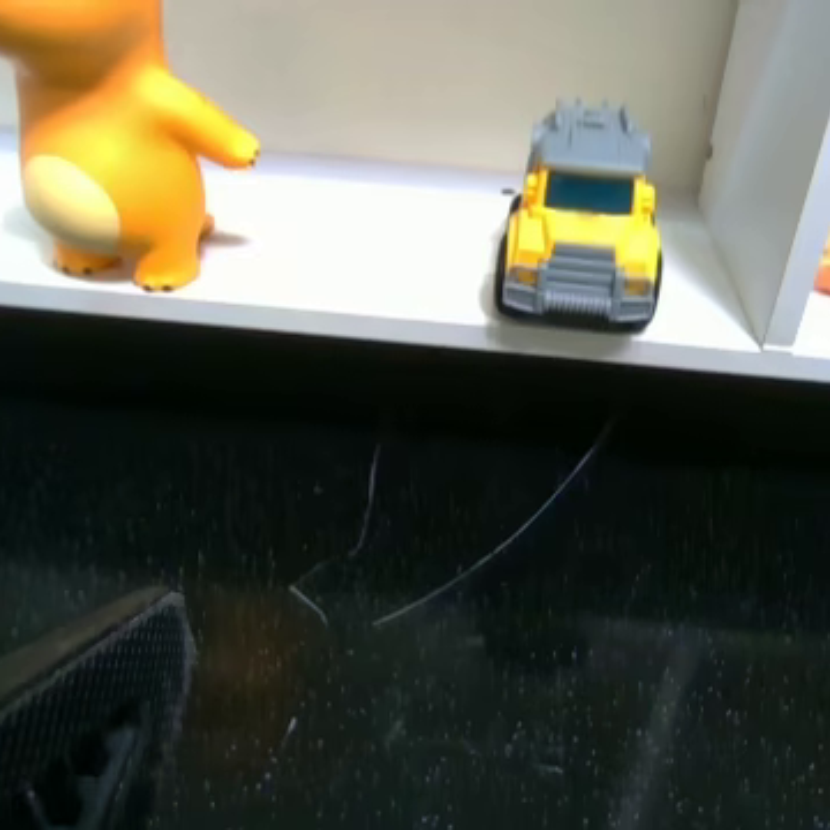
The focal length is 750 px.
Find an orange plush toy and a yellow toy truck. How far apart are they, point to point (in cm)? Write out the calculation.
Orange plush toy: at (121, 125), depth ~ 26.7 cm
Yellow toy truck: at (577, 275), depth ~ 27.4 cm
Difference in the image plane ~ 17.3 cm
Depth difference = 27.4 - 26.7 = 0.7 cm
Total distance = sqrt(difference in the image plane**2 + depth difference**2) = sqrt(17.3**2 + 0.7**2) = 17.3 cm
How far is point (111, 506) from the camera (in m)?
0.330
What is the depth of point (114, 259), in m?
0.301
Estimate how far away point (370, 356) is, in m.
0.446
